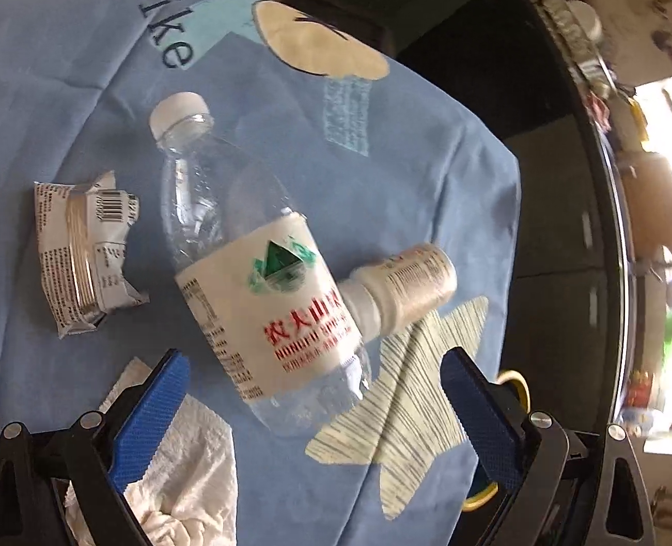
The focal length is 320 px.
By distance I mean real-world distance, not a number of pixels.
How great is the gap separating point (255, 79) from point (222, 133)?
0.147ft

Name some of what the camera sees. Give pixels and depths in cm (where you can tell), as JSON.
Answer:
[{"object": "blue tablecloth", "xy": [30, 97]}, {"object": "clear water bottle", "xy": [232, 247]}, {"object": "small white bottle", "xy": [410, 286], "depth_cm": 18.2}, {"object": "crumpled white tissue", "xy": [190, 485], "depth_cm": 14.0}, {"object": "silver snack wrapper", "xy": [79, 252], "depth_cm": 10.6}]

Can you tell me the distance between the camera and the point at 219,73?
16.2cm

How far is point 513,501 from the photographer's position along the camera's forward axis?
0.043m

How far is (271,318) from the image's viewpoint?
0.398ft

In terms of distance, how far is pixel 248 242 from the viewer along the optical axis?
121 mm

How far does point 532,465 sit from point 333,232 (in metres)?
0.178

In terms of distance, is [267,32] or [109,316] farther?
[267,32]

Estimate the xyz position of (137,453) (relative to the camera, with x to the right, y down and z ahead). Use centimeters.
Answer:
(-5.0, 4.7, 6.1)

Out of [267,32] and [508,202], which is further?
[508,202]

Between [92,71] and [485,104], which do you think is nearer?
[92,71]

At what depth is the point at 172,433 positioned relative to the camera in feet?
0.472

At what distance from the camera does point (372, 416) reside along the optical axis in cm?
21.5

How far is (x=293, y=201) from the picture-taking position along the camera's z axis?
194mm

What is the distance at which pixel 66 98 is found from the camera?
0.113 metres

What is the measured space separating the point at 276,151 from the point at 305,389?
0.467 ft

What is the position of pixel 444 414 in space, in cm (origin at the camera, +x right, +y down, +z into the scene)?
(10.1, 12.8, 25.9)

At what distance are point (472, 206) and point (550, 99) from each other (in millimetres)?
707
